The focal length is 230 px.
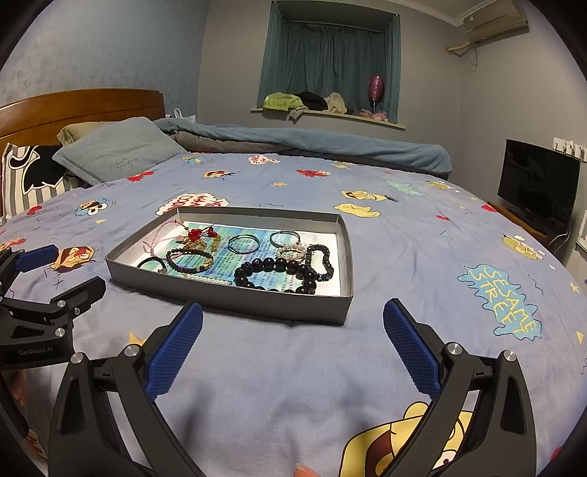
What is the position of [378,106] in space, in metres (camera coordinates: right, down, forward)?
(1.087, -1.651, 2.271)

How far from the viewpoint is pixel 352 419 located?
11.0 centimetres

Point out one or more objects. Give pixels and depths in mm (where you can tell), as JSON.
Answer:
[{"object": "blue cartoon-print bedspread", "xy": [422, 239], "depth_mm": 351}, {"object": "dark screen", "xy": [538, 184]}, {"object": "wooden headboard", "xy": [81, 106]}, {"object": "shallow grey box", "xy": [235, 297], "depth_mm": 193}, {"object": "black bead bracelet", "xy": [279, 270]}]

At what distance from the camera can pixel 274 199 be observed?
50.5 cm

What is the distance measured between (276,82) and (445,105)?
1904 millimetres

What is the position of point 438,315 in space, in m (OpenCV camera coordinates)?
(0.156, 0.079, 0.191)

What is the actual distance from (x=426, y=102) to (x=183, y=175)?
240.1 cm

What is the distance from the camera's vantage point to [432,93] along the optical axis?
1.65 metres

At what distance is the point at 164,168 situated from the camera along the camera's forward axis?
30.29 inches

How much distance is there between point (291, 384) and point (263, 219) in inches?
10.48

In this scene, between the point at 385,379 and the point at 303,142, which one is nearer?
the point at 385,379

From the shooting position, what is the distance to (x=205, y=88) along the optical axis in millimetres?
1975

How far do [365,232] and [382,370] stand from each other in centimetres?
26.0

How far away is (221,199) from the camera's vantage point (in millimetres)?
500

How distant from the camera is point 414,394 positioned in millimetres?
119

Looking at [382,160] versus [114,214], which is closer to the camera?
[114,214]

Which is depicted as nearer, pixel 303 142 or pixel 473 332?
pixel 473 332

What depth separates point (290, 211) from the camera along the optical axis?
0.35m
